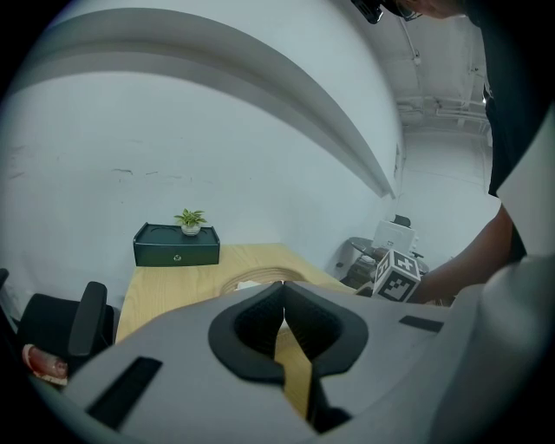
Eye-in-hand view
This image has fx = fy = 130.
* **the dark green case at x=175, y=248 z-depth:** 11.7in
* **the spot at x=282, y=199 vs the spot at x=245, y=143 farther:** The spot at x=282, y=199
* **depth excess of the spot at x=323, y=128 over the spot at x=284, y=101:** 7.4in
